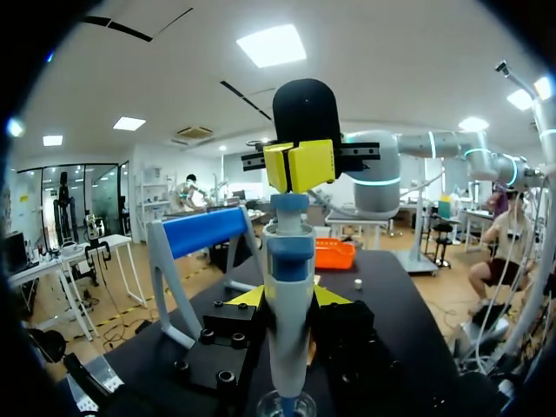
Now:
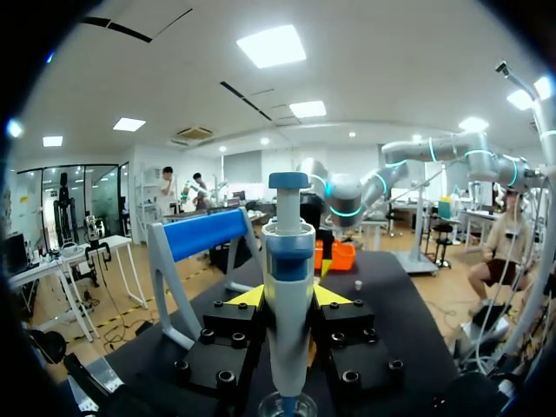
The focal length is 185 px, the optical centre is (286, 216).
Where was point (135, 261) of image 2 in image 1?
[135, 260]
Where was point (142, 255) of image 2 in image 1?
[141, 254]
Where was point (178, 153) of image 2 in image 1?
[178, 152]
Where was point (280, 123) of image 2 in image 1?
hidden
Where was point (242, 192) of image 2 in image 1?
[242, 191]
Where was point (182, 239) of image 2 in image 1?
[182, 237]
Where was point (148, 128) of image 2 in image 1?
[148, 127]
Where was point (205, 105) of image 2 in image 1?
[205, 104]
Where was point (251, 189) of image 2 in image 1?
[251, 189]
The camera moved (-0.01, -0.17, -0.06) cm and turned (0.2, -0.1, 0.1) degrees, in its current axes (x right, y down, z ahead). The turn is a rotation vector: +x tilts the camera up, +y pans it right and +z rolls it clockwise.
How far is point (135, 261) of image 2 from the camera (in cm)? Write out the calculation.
In image 1: (135, 260)
Lens distortion: too large to triangulate
Depth ≈ 249.7 cm
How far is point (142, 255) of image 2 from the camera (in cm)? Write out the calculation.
In image 1: (141, 254)
Lens distortion: too large to triangulate
Depth ≈ 280.5 cm
